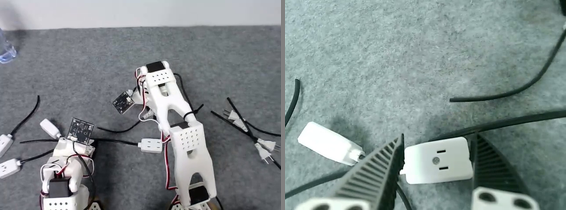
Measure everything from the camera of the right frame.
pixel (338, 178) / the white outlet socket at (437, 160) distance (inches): 3.9
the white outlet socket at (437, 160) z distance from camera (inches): 5.7
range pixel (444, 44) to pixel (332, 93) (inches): 5.2
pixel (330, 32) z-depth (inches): 10.2
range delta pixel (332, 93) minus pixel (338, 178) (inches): 1.5
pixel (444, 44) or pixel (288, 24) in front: pixel (444, 44)
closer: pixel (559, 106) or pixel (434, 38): pixel (559, 106)
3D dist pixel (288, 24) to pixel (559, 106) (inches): 14.0
